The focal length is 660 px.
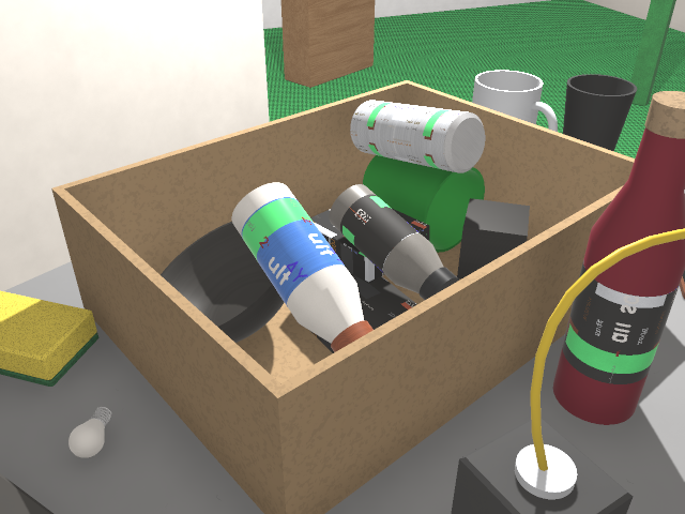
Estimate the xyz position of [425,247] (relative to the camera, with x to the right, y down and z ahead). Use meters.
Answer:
(0.064, -0.007, 0.507)

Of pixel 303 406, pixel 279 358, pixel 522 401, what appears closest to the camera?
pixel 303 406

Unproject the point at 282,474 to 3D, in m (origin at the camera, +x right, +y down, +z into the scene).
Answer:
(-0.033, 0.121, 0.364)

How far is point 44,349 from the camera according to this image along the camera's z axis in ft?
1.621

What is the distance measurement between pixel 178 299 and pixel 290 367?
14.6cm

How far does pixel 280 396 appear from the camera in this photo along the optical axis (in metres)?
0.331

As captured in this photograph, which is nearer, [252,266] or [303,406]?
[303,406]

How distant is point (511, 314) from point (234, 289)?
242mm

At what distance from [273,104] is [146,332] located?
243.0 centimetres

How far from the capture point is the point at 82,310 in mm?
534

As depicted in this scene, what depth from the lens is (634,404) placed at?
1.542 ft

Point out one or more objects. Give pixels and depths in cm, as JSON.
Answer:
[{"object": "bottle", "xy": [633, 286], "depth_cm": 40.8}, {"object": "can", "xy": [419, 134], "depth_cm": 58.4}]

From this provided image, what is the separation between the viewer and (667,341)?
1.805 feet

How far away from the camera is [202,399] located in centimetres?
42.2

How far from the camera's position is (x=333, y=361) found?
353 mm

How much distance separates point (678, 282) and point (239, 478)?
30.5 centimetres

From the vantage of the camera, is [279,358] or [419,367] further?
[279,358]

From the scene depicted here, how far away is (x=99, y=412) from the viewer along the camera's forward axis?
45.9 cm
